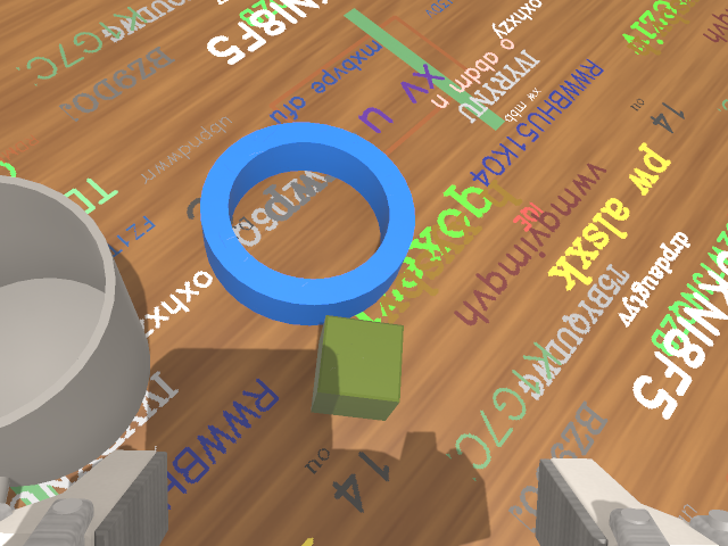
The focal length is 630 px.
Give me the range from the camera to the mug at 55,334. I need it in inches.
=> Approximately 10.6 in.
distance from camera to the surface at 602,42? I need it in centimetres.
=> Approximately 41.7 cm.
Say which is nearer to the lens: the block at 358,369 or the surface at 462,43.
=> The block at 358,369.
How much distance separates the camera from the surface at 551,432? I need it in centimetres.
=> Approximately 28.9 cm.
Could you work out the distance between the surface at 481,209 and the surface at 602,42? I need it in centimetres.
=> Approximately 17.1 cm.
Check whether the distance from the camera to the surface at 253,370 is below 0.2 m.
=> Nope.
